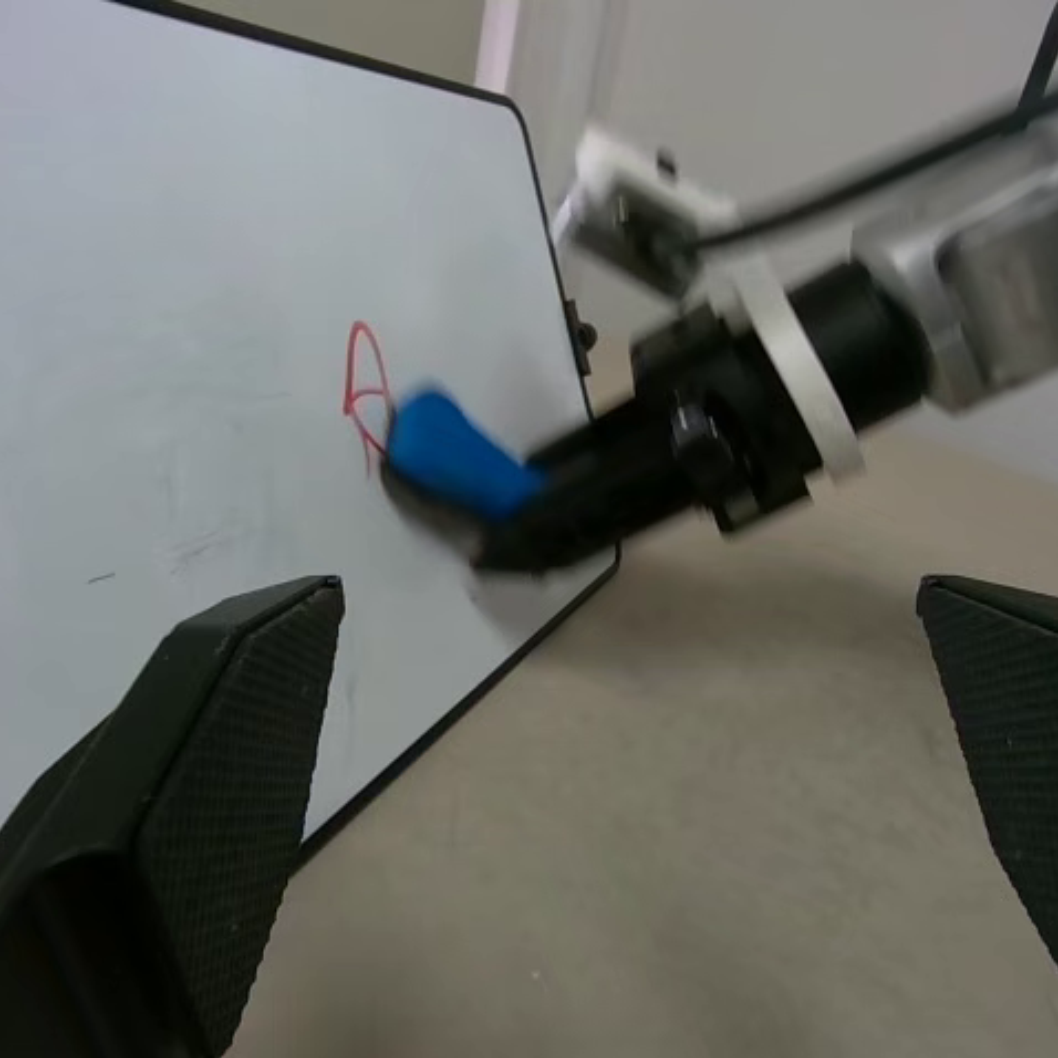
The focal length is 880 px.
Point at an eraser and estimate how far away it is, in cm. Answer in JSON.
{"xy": [457, 459], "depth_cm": 25.1}
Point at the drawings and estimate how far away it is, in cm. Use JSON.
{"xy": [366, 384], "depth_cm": 24.6}
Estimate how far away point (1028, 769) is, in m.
0.081
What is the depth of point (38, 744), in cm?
15.7
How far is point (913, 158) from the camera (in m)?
0.222
